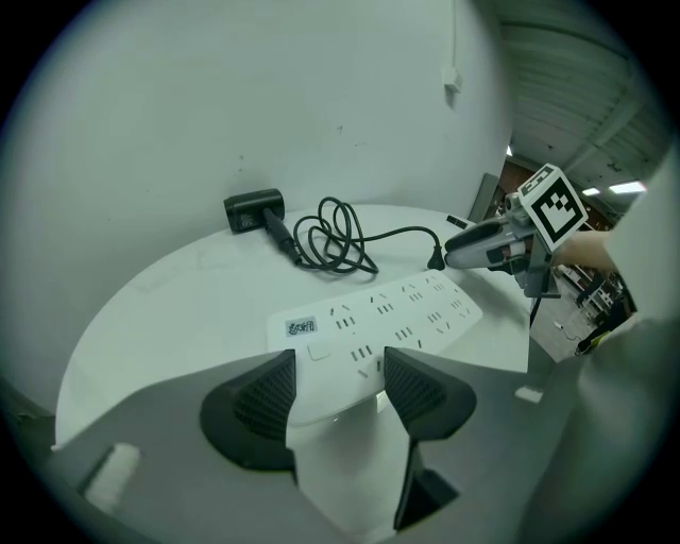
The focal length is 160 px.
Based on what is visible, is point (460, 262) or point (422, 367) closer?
point (422, 367)

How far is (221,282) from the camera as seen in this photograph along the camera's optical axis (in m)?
0.19

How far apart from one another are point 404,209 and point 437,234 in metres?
0.18

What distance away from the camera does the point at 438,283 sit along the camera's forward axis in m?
0.14

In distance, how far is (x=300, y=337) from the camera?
108 millimetres

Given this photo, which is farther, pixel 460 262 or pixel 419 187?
pixel 419 187

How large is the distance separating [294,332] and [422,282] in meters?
0.12

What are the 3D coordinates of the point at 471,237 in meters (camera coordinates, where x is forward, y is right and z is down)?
(0.205, 0.203, -0.052)

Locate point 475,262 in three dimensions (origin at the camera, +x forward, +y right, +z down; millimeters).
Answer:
(180, 183, -11)

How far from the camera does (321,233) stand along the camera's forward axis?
31.2 centimetres

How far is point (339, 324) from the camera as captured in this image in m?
0.12

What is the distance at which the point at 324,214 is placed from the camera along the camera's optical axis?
0.41 metres

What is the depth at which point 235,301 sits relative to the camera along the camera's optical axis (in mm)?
173

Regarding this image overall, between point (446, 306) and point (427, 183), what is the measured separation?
743mm

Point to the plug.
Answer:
[437, 258]

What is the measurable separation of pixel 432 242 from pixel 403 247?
3.87 inches

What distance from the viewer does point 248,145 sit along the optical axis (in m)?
0.26

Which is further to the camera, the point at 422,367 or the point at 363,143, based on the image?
the point at 363,143
